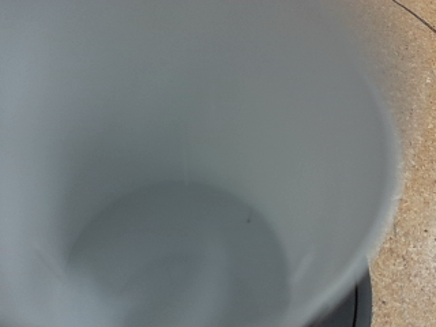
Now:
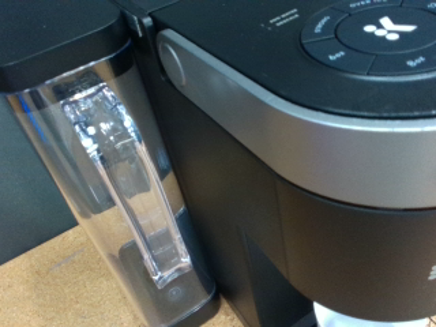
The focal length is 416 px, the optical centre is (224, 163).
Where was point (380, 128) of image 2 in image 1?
out of view
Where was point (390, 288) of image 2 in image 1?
out of view
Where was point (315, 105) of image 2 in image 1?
out of view
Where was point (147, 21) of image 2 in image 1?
out of view
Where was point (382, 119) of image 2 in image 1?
out of view
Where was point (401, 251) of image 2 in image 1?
out of view
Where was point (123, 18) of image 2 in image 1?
out of view
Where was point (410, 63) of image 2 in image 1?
out of view
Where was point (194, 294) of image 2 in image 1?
out of view
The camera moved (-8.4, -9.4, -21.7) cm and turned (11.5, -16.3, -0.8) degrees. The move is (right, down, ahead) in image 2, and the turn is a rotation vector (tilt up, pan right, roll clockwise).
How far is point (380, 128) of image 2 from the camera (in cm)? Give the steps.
In image 1: out of view, so can't triangulate
Depth by eye ≈ 12.1 cm
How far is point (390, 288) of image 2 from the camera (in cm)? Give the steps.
In image 1: out of view, so can't triangulate
Depth by eye ≈ 17.3 cm
